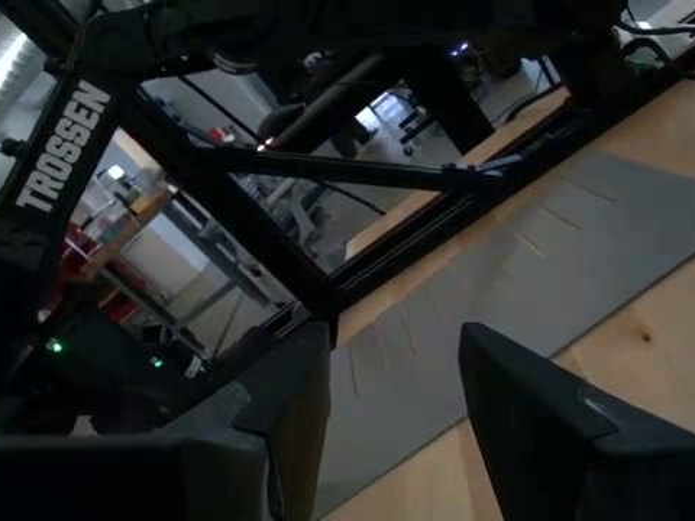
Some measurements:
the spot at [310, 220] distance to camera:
85.1 inches
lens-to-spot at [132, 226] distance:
93.8 inches
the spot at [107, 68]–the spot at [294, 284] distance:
11.0 inches
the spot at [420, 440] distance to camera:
12.3 inches
